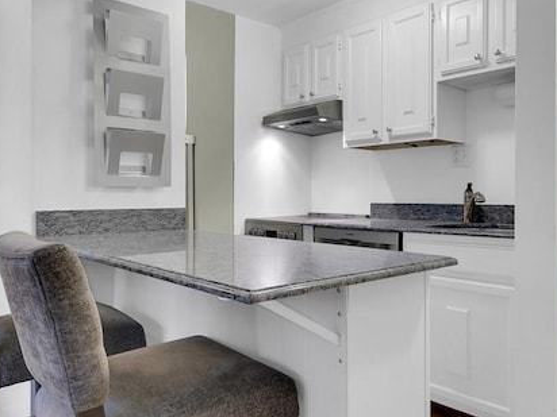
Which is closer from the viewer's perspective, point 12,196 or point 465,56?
point 12,196

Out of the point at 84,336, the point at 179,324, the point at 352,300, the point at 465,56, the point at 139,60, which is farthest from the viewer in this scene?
the point at 465,56

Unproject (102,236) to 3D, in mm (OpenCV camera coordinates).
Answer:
(-630, 101, 1838)

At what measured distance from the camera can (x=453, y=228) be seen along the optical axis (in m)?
2.38

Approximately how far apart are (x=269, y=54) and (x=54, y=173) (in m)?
2.29

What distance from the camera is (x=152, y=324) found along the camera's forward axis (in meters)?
1.71

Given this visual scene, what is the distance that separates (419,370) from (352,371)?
26 cm

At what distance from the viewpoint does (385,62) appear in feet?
9.82

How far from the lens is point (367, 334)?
1.03 metres

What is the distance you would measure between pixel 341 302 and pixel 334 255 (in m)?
0.20

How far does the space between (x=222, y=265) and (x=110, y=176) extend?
1.09m

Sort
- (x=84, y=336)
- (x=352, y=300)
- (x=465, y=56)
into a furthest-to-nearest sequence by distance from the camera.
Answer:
1. (x=465, y=56)
2. (x=352, y=300)
3. (x=84, y=336)

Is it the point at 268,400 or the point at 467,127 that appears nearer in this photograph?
the point at 268,400

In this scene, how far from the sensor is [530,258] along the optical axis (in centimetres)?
172

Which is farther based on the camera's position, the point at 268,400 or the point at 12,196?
the point at 12,196

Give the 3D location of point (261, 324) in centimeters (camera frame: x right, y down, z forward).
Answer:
(-4, 28, 119)

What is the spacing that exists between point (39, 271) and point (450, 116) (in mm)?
2532

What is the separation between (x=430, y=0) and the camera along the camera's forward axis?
2.78 metres

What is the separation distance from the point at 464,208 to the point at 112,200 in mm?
1936

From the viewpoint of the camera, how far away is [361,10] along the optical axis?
3.18 m

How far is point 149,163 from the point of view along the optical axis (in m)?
2.09

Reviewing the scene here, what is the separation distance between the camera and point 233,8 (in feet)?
11.4

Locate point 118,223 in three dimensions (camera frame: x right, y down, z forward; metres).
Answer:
(-0.63, 0.06, 2.03)
